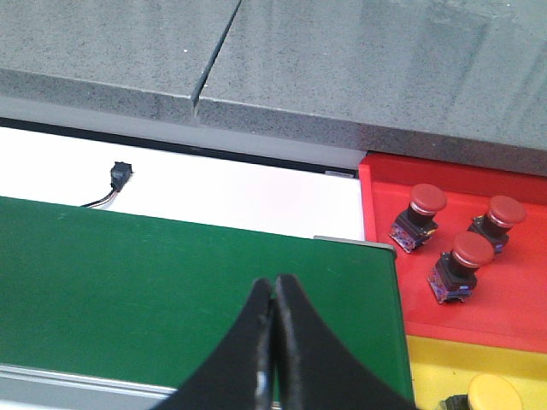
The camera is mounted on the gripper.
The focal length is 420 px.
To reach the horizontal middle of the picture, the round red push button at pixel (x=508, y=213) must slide left.
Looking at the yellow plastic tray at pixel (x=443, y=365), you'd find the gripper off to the left in this shot.
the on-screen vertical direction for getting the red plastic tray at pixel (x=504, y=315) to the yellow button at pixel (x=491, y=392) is down
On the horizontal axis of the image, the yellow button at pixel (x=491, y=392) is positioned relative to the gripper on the right.
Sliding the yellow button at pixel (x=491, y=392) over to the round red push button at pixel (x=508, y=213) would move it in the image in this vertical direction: up.
